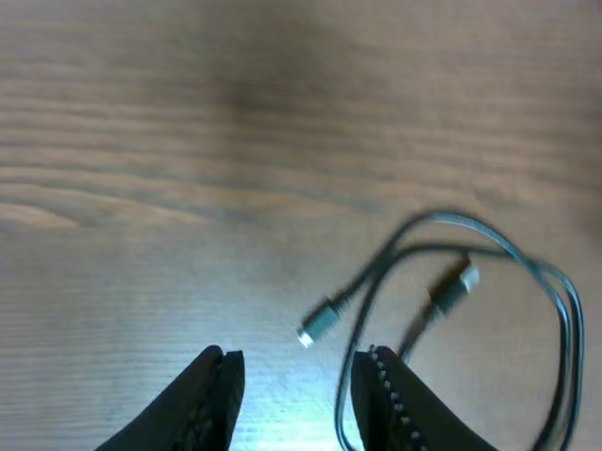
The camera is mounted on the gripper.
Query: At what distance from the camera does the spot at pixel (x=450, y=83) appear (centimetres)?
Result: 25.7 centimeters.
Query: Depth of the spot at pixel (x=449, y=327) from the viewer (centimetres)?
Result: 25.2 centimeters.
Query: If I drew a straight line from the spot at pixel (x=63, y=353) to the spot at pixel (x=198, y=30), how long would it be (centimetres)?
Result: 20.5 centimeters.
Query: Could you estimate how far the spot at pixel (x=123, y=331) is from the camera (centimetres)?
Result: 23.3 centimeters.
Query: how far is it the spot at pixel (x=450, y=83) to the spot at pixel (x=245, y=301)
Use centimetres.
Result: 18.6 centimeters.
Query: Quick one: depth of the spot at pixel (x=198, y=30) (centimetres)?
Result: 24.3 centimeters.
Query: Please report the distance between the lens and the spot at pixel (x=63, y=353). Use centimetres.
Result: 23.0 centimeters.
